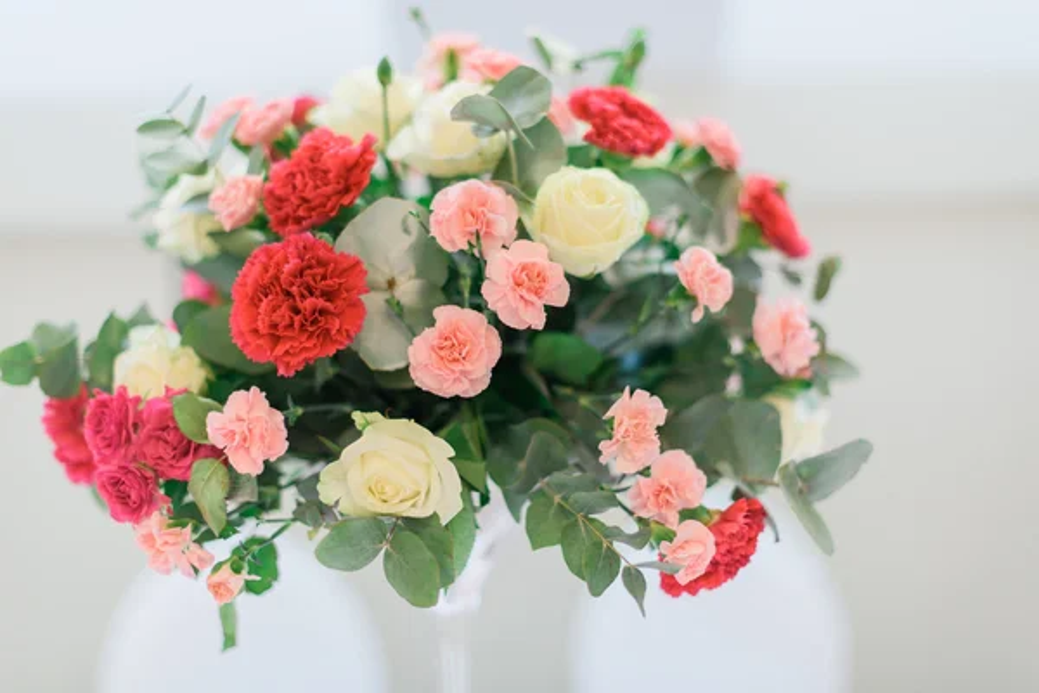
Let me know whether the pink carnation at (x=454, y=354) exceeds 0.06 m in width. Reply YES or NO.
NO.
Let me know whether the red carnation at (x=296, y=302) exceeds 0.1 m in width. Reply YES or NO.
NO.
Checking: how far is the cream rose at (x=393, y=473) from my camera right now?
Around 0.683 m.
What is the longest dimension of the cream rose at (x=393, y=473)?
Approximately 0.064 m.
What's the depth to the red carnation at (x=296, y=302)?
I'd say 0.676 m.
